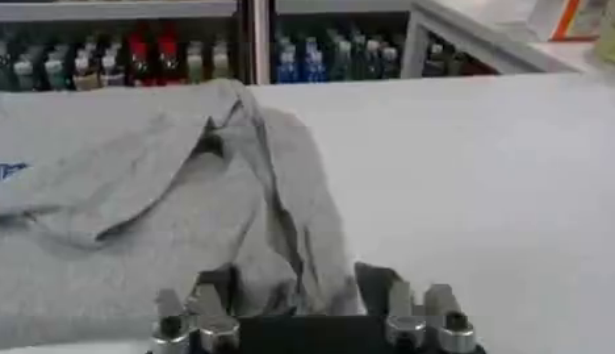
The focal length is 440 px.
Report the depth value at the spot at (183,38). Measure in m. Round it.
1.25
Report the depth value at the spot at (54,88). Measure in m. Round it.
1.12
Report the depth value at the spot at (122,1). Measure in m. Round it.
1.04
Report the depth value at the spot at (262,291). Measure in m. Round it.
0.21
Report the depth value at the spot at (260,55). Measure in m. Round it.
1.06
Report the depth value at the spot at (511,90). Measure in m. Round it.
0.47
